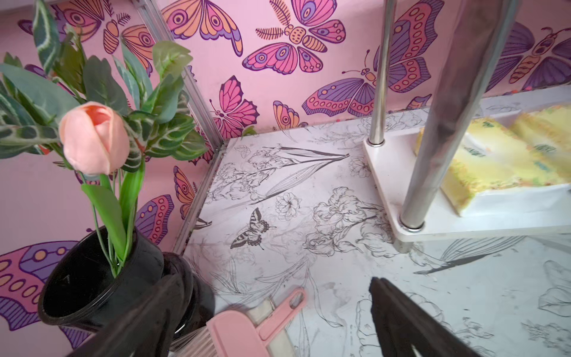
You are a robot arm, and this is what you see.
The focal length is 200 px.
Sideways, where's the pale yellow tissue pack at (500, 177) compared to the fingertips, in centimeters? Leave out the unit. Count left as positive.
-24.2

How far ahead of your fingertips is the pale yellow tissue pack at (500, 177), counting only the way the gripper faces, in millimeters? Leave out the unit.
128

